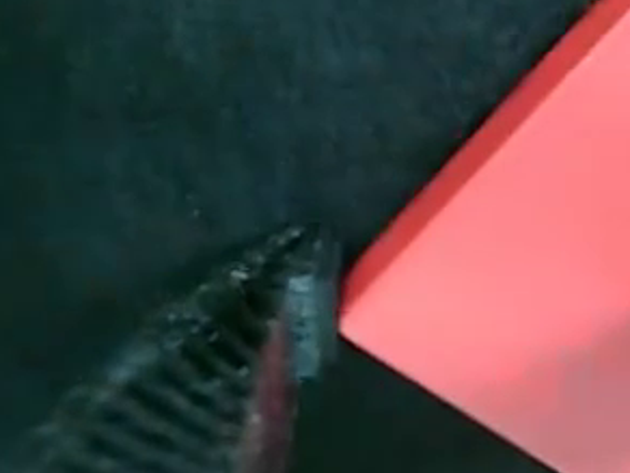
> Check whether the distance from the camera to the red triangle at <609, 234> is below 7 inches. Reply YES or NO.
YES.
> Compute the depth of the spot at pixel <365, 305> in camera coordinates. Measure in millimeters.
124 millimeters.
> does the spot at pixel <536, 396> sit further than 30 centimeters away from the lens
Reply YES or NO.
NO.
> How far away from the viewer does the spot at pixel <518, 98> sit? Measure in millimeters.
114 millimeters.
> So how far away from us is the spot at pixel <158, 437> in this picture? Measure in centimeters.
9.7 centimeters.
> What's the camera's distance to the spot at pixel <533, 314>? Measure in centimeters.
12.5 centimeters.
